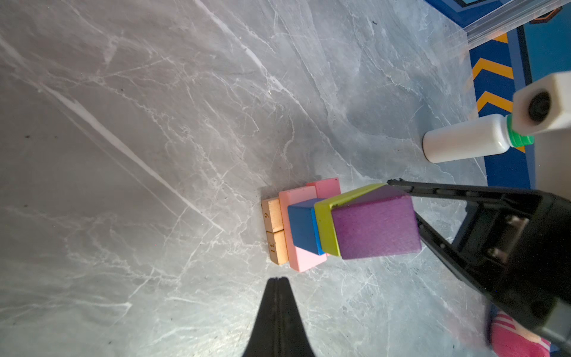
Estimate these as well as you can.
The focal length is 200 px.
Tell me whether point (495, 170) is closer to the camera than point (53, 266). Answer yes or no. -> No.
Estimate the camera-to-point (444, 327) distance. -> Around 31.3 centimetres.
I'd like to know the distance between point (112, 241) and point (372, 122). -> Around 28.7 centimetres.
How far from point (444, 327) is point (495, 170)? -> Around 42.6 centimetres.
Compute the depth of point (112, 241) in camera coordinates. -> Around 12.5 centimetres.
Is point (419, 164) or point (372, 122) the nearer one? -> Point (372, 122).
